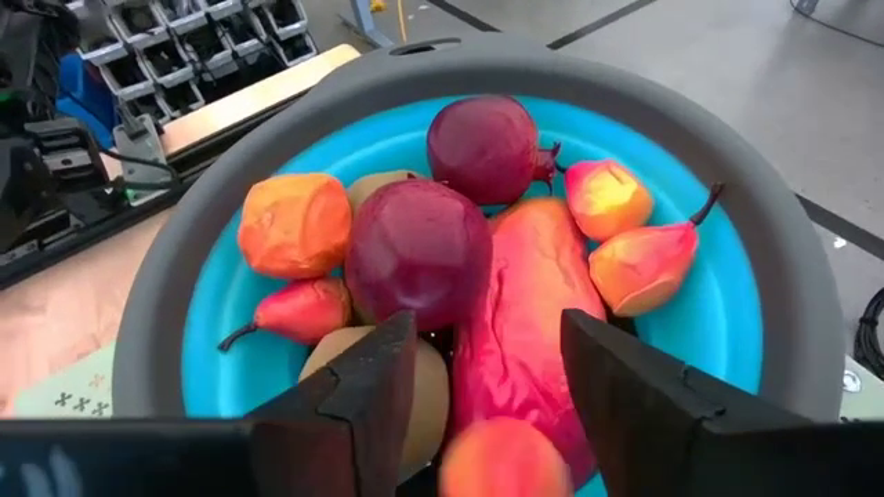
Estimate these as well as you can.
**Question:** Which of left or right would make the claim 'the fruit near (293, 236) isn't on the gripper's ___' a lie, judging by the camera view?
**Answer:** left

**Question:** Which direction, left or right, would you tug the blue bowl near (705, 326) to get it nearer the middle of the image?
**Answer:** left

